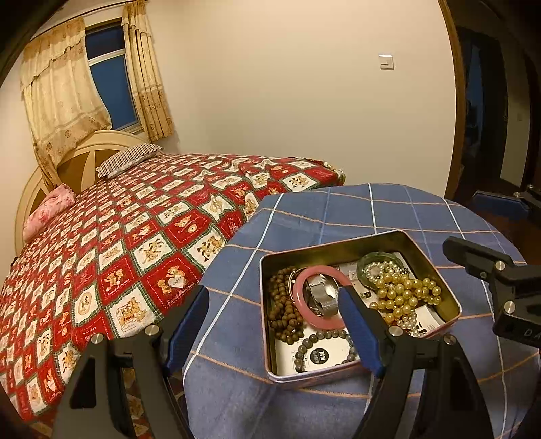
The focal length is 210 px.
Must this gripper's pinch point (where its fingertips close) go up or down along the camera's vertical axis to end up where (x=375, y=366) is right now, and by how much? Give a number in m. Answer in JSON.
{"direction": "down", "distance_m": 0.017}

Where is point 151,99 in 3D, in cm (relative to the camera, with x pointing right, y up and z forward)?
(-122.2, 134.8, 152.1)

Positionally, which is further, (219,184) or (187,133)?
(187,133)

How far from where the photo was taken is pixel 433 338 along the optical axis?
0.137m

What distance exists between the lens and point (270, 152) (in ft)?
5.945

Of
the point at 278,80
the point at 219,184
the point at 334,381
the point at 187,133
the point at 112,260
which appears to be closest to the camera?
the point at 334,381

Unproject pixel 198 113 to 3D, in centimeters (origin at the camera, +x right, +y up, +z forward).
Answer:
(-87.6, 142.1, 206.9)

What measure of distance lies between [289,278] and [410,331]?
155 millimetres

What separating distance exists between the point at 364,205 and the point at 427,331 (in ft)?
0.905

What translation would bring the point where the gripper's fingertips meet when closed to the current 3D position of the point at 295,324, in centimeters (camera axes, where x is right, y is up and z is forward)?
(2.3, -5.9, 6.7)

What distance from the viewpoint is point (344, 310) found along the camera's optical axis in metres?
0.104

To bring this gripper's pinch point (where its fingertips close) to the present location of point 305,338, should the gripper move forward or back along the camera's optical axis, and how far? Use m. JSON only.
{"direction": "forward", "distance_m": 0.064}

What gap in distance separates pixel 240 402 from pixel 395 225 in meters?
0.352

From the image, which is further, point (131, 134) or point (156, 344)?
point (131, 134)

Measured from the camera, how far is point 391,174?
1.227 metres

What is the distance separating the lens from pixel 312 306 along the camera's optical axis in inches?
8.57

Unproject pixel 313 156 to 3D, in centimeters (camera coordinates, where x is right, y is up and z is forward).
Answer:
(32.6, 60.6, 155.7)

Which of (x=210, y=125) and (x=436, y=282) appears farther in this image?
(x=210, y=125)

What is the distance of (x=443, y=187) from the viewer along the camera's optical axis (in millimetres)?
1002

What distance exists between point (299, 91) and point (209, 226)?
1.398 metres

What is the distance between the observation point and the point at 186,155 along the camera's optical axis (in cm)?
121.9

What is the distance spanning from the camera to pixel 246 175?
54.5cm

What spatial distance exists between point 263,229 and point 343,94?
50.54 inches

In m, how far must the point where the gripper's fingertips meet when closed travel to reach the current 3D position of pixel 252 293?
0.135

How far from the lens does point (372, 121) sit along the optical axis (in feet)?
3.606

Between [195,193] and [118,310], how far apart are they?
0.372m

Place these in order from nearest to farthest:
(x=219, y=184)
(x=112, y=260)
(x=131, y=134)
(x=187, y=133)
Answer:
(x=112, y=260) → (x=219, y=184) → (x=131, y=134) → (x=187, y=133)
